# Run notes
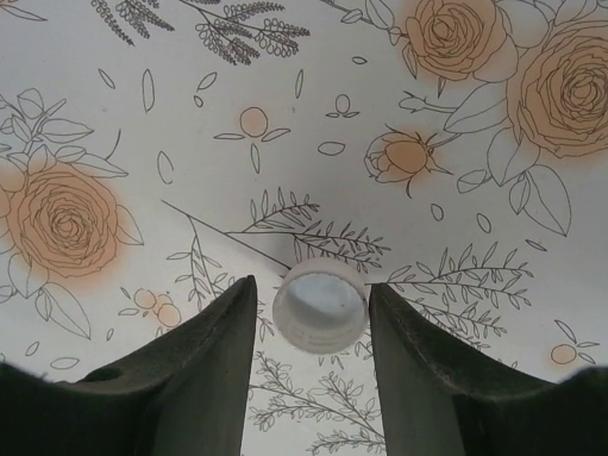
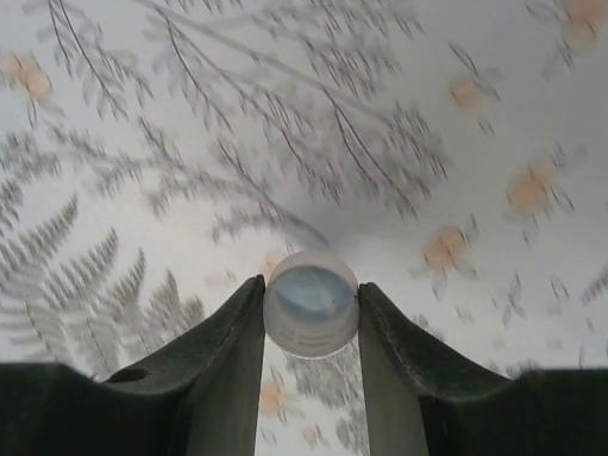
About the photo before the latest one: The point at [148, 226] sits 163 mm from the camera.
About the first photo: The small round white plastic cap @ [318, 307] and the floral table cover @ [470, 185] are 62 mm apart.
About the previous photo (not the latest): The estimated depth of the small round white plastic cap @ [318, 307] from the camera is 143 mm.
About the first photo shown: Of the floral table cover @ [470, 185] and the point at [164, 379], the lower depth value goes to the point at [164, 379].
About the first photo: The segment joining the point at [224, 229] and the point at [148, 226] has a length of 27 mm.
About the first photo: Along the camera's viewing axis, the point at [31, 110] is 156 mm out.
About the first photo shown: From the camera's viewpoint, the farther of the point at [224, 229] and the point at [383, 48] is the point at [224, 229].
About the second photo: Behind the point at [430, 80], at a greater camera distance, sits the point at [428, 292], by 26 mm.
